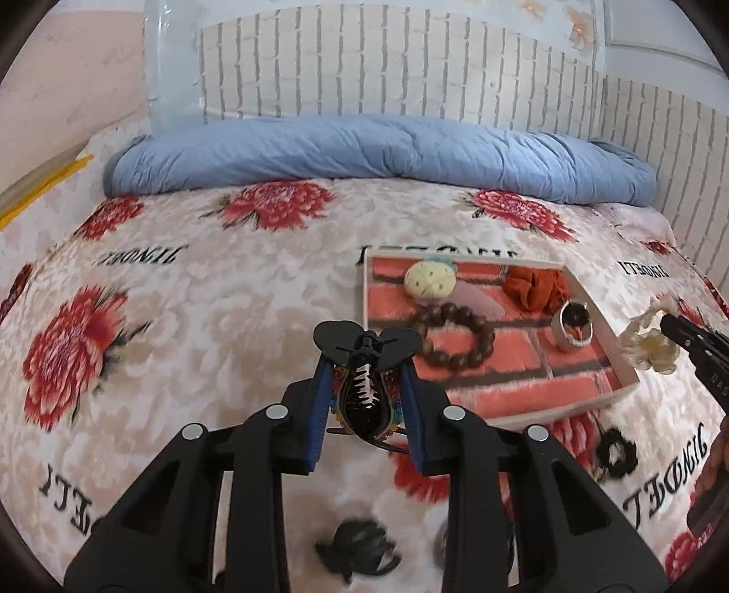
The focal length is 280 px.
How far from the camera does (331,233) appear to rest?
1.522 feet

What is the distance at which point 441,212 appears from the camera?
54.8 cm

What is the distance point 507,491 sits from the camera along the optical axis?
0.130 metres

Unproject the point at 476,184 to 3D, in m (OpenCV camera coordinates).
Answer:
(0.302, -0.284, 0.679)

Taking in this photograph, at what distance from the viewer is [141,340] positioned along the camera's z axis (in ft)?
0.857

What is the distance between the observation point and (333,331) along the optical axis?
0.130 m

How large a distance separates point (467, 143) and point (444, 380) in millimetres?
686

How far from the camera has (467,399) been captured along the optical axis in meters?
0.236

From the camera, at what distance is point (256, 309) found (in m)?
0.317

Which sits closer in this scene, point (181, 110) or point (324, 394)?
point (324, 394)

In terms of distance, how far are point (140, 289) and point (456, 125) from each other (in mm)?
913

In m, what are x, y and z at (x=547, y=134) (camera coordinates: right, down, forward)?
(0.663, -0.564, 0.743)

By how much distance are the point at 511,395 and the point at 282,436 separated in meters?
0.246

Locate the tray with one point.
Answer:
(606, 319)

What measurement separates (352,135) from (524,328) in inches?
23.45

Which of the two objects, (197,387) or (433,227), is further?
(433,227)

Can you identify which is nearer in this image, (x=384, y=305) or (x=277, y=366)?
(x=277, y=366)

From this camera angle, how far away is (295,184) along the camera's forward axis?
2.128 feet
